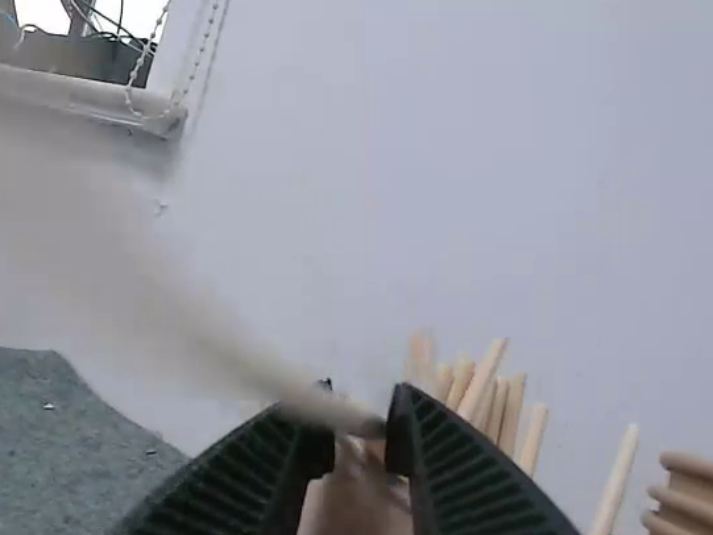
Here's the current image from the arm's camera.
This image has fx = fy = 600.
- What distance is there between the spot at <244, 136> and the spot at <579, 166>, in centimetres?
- 24.4 centimetres
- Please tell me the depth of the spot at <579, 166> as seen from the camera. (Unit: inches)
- 13.7 inches
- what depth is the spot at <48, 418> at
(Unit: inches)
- 17.4 inches
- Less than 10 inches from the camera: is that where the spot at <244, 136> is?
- no
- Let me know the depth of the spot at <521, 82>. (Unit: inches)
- 14.4 inches
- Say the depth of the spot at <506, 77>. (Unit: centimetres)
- 37.0 centimetres
